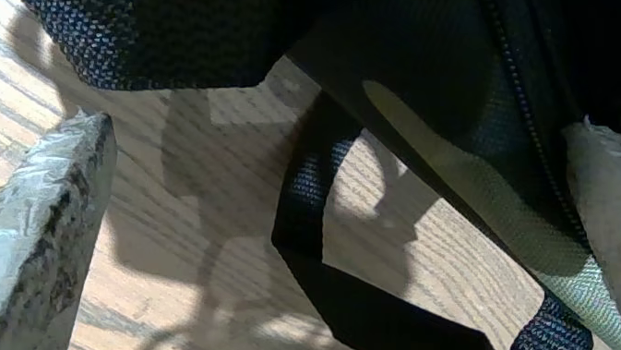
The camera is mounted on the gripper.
Question: Looking at this photo, what's the depth of pixel column 287, row 185? Use cm.
Answer: 25.8cm

Question: Checking: how far is pixel column 371, row 263 from pixel column 287, row 185? Use cm.
Answer: 8.1cm

Question: From where this photo was taken, how far away is pixel column 218, row 148? Use cm.
Answer: 25.5cm

Question: What's the z-distance of pixel column 54, row 76 from the camera? Use cm.
Answer: 22.2cm

Question: Estimate, in the real 3D scene, the distance from pixel column 42, row 58 to pixel column 54, row 76. Use cm.
Answer: 0.8cm

